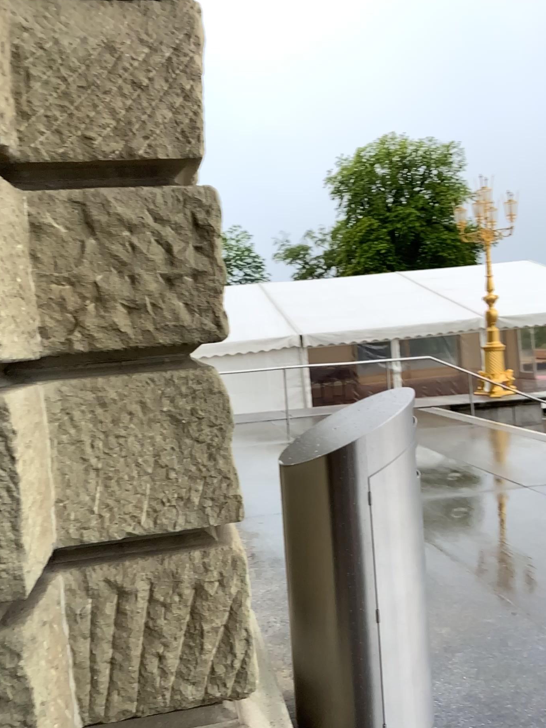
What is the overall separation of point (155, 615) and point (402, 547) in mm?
855

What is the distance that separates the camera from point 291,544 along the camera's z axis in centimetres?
221

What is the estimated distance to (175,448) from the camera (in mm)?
1768

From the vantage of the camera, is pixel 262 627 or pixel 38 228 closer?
pixel 38 228

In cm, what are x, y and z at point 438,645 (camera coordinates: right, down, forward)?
(77, 132, 298)

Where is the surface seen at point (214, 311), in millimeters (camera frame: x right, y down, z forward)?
(-162, -145, 1773)

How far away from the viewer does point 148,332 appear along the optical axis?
172 centimetres

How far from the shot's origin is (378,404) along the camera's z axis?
88.3 inches

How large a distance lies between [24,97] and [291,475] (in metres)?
1.41

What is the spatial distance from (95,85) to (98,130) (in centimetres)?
12

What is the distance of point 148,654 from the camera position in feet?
5.76

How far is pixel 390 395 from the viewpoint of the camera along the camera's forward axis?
7.32 feet

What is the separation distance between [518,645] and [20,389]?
256 centimetres

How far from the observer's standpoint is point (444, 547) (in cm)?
418

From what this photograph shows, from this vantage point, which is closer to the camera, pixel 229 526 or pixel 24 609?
pixel 24 609

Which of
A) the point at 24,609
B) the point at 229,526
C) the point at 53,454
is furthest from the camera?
the point at 229,526

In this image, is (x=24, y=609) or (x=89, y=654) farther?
(x=89, y=654)

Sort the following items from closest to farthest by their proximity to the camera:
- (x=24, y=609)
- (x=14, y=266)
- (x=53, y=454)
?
(x=24, y=609)
(x=14, y=266)
(x=53, y=454)

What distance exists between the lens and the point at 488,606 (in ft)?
11.0

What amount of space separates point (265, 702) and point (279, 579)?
2.10 metres

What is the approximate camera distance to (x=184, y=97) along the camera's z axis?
173 cm

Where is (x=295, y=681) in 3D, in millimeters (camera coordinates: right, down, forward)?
(80, 1149, 2311)

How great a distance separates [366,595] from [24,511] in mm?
1193
